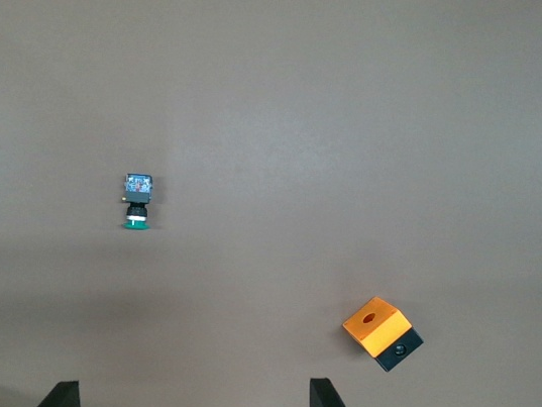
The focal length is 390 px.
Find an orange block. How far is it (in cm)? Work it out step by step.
Pixel: (376, 325)
Endpoints: (358, 342), (396, 308)
Apparent size = √((396 - 358)² + (342 - 308)²) = 51 px
Actual size ≈ 7.2 cm
Distance from the camera = focal length · actual size / apparent size = 390 · 7.2 / 51 = 55.1 cm
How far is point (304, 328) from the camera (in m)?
0.623
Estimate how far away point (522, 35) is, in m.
0.573
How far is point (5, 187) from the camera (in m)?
0.567
